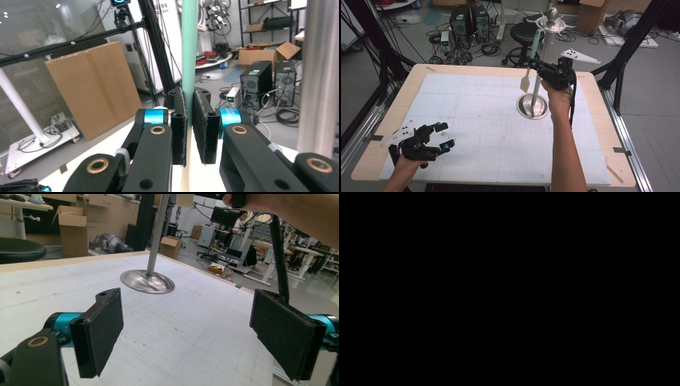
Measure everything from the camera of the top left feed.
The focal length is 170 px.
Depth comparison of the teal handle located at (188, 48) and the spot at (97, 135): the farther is the spot at (97, 135).
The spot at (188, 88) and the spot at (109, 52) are 6.4 ft apart.
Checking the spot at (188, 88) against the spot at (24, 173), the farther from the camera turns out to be the spot at (24, 173).
